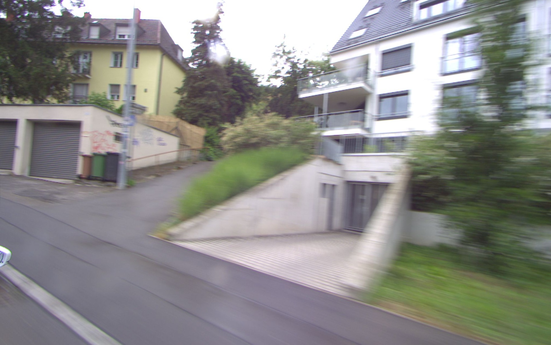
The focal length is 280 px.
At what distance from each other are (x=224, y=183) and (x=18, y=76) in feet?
61.2

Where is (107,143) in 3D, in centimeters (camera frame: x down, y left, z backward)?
(-151, 718, -1203)

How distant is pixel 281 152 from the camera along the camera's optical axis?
33.5 feet

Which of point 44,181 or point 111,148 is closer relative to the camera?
point 44,181

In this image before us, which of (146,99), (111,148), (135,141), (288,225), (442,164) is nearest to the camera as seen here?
(442,164)

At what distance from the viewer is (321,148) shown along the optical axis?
1197 cm

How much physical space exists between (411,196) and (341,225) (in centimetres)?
583

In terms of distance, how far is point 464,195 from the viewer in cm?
553

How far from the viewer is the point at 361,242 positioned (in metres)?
10.3

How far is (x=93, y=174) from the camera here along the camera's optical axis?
10215 mm

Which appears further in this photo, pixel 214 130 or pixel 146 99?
pixel 146 99

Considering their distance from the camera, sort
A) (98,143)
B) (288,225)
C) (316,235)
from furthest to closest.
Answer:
(98,143) > (316,235) > (288,225)

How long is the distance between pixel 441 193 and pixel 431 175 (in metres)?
0.97

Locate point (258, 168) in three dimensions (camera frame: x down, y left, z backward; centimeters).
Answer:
(-37, 56, -892)

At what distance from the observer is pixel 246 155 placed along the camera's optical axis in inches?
444

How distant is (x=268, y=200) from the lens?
834cm

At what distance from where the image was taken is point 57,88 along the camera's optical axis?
2044 centimetres

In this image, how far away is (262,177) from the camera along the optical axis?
8508 mm

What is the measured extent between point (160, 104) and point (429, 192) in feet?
78.0

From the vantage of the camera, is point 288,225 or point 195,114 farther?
point 195,114

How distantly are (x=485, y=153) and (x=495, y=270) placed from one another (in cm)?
230

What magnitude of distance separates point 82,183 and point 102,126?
8.34 ft

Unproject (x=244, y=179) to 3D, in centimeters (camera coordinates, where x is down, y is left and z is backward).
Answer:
(-1, 86, -763)
